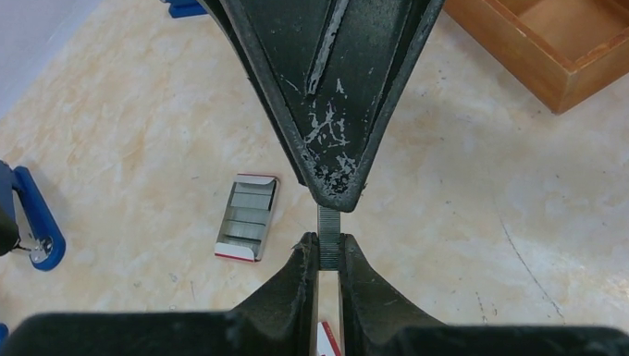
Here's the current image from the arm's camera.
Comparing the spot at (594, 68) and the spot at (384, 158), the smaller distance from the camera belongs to the spot at (594, 68).
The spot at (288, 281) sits 10 centimeters from the camera.
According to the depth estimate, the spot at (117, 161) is 42 centimeters from the camera.
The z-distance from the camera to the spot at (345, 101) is 11 centimeters.
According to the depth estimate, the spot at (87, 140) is 45 centimeters from the camera.
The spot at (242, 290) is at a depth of 31 centimeters.
